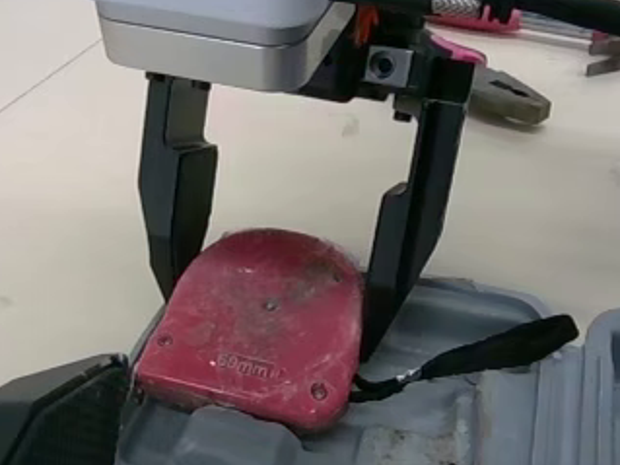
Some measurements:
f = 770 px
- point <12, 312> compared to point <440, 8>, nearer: point <440, 8>
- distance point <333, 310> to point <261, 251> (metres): 0.032
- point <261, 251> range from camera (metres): 0.235
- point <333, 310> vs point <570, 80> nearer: point <333, 310>
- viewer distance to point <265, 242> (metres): 0.237
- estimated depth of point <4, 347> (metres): 0.266
